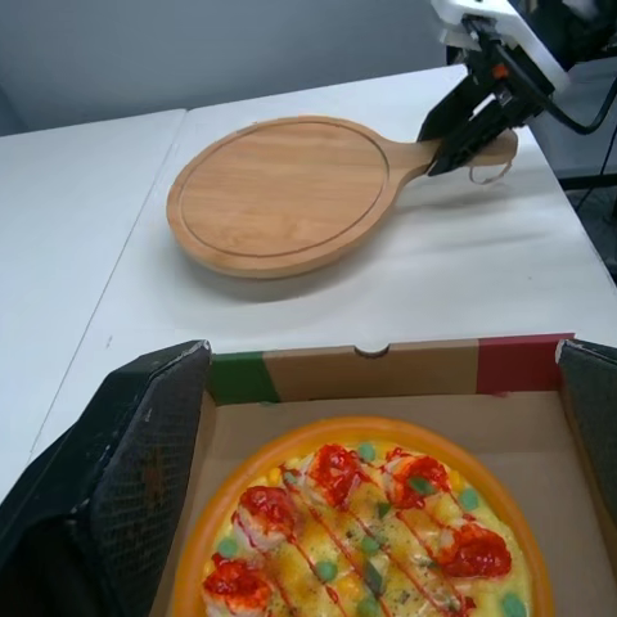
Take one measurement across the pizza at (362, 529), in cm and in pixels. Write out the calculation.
Physical size ≈ 13.8 cm
Opposite edges: (219, 529), (509, 529)
Size in pixels = 509 - 219 = 290 px
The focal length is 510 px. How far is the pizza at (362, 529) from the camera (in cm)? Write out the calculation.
Depth = focal length * physical size / size in pixels = 510 * 13.8 / 290 = 24.3 cm
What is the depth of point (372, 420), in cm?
27.9
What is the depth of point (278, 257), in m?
0.36
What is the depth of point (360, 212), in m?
0.38
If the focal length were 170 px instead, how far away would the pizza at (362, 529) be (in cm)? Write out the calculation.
Depth = focal length * physical size / size in pixels = 170 * 13.8 / 290 = 8.1 cm
